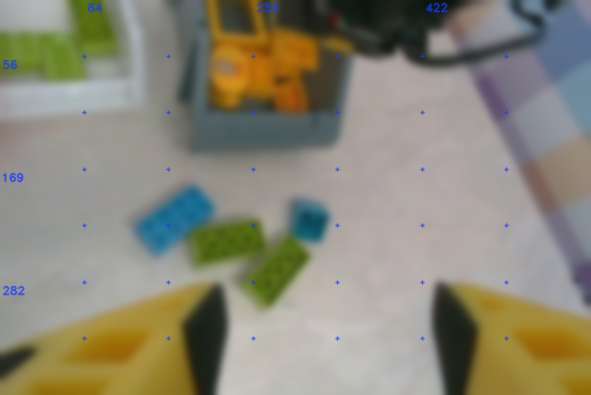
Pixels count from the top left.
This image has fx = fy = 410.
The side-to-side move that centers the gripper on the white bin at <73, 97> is 213 mm left.
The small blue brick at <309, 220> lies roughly 311 mm from the fingertips.
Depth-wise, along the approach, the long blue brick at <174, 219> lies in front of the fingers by 220 mm.
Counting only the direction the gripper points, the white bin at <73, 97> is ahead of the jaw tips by 258 mm.
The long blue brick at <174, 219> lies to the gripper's left.
